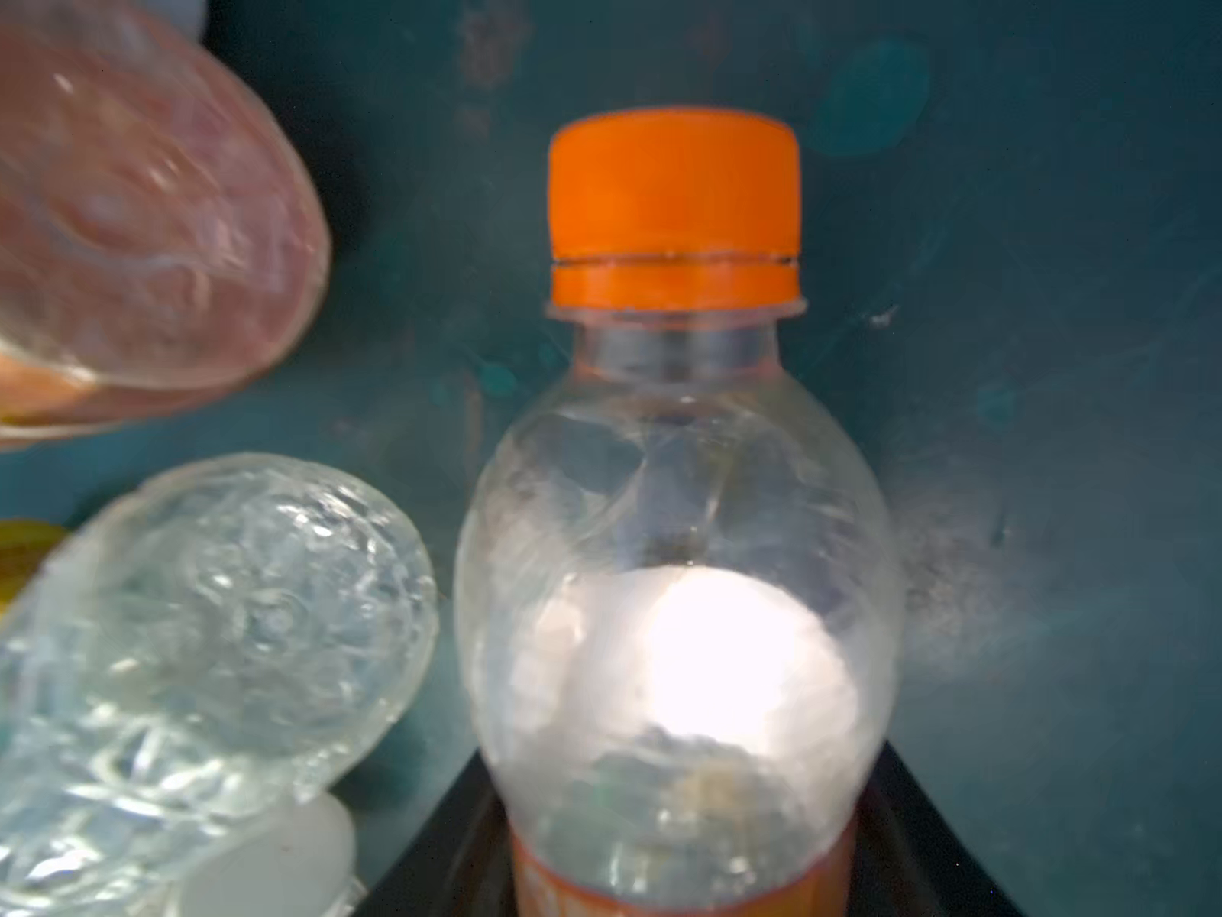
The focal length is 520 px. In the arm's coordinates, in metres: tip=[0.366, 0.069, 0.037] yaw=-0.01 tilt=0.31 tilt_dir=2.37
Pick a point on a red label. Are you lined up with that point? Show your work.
Red label: pixel (535, 876)
Where the gripper would land: (683, 625)
Offset right in the image ~ -0.007 m
Offset up in the image ~ 0.006 m (measured parallel to the ground, though from here the point appears below the landing spot)
Image right, in the arm's axes = (cos(yaw), sin(yaw)) = (cos(-0.01), sin(-0.01)) = (1.000, -0.010)
Image up, in the arm's axes = (-sin(yaw), cos(yaw)) = (0.010, 1.000)
Move = offset right * image right + offset up * image up = -0.007 * (1.000, -0.010) + 0.006 * (0.010, 1.000) = (-0.007, 0.006) m
New position = tip + move = (0.366, 0.069) + (-0.007, 0.006) = (0.359, 0.075) m
Length of the move = sqrt((-0.007)**2 + 0.006**2) = 0.009 m
Lined up (within 0.02 m)? 0.009 < 0.02, so yes
